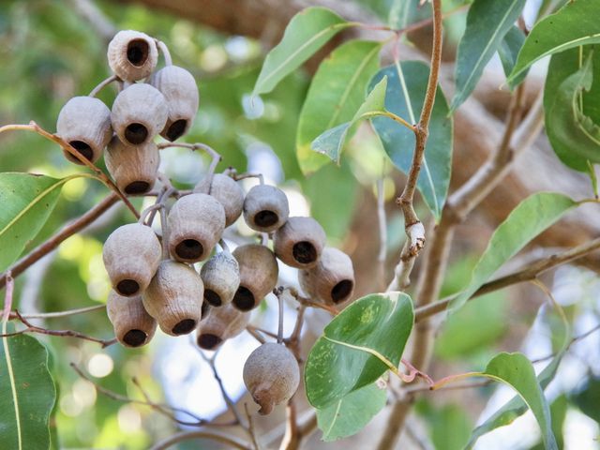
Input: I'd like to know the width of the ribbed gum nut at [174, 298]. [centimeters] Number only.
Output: 2.4
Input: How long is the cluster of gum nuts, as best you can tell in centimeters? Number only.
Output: 16.9
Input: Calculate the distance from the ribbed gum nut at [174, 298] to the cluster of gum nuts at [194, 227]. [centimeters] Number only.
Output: 3.2
